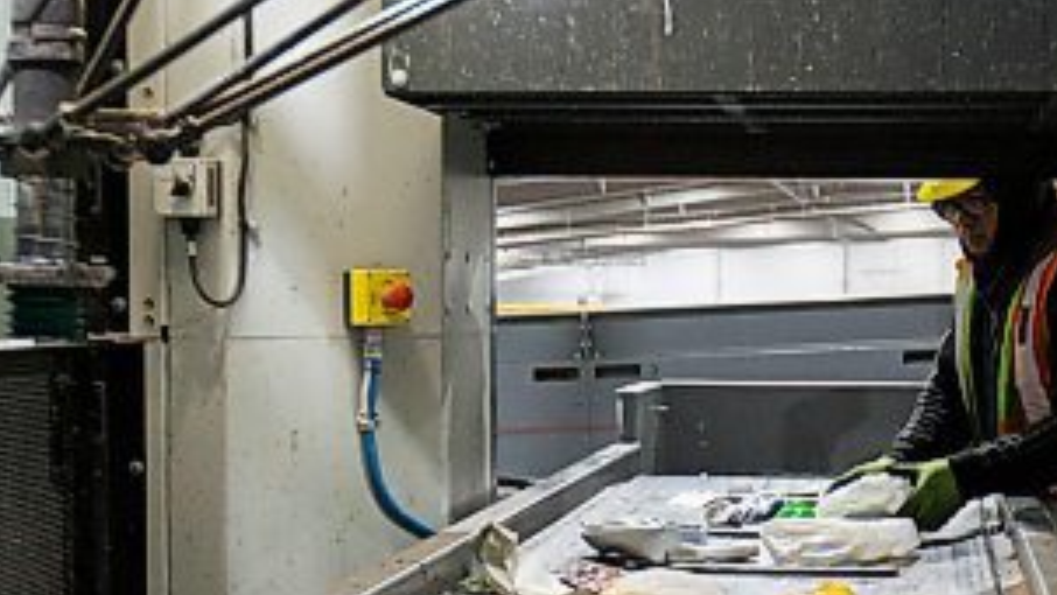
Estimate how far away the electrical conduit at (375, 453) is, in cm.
362.7
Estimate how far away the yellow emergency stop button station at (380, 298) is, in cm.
358.3
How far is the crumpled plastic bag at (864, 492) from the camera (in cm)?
371.7
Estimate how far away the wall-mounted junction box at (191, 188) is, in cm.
354.7
